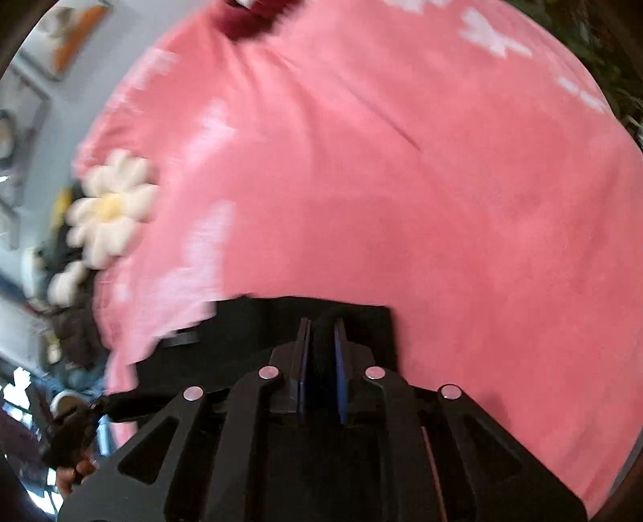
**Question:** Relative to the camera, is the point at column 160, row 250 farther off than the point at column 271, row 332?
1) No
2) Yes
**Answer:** 2

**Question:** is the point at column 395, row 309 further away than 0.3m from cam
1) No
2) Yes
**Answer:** 1

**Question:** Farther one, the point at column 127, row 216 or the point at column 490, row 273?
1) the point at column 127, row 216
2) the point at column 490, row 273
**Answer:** 1

